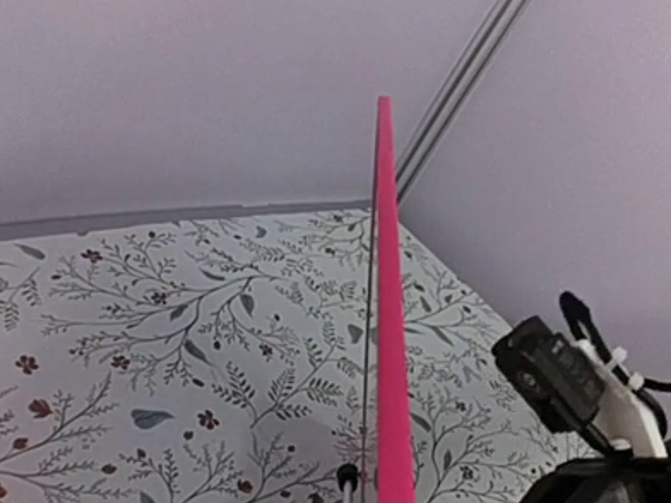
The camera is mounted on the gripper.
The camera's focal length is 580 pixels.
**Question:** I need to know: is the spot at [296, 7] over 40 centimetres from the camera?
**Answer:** Yes.

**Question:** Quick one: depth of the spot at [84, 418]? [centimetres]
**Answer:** I'd say 37 centimetres.

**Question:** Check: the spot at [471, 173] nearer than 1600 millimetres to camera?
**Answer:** Yes.

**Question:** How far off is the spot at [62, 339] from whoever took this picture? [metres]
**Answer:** It's about 0.42 metres away.

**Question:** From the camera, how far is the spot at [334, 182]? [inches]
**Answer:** Somewhere near 33 inches.

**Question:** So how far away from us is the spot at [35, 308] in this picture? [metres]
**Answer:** Somewhere near 0.42 metres.

